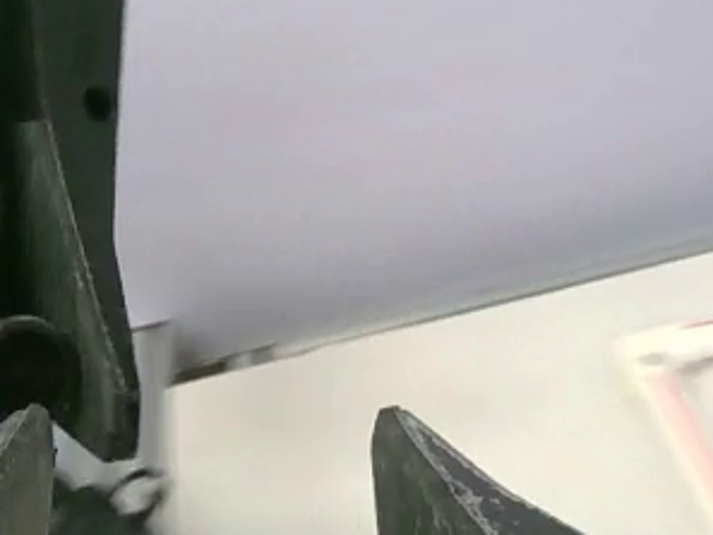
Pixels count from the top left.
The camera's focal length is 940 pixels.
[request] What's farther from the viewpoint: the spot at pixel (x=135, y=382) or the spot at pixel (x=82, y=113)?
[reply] the spot at pixel (x=82, y=113)
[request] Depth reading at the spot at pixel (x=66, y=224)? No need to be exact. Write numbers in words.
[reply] seventeen centimetres
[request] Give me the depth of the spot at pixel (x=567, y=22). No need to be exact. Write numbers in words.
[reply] seventy-one centimetres
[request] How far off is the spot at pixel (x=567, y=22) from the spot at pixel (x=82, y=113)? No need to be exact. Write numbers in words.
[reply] fifty-eight centimetres
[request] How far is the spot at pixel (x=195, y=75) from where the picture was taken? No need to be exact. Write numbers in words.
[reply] sixty-nine centimetres
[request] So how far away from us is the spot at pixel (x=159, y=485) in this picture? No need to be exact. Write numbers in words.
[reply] sixty-seven centimetres
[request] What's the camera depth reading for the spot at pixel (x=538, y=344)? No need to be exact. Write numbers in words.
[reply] seventy-two centimetres
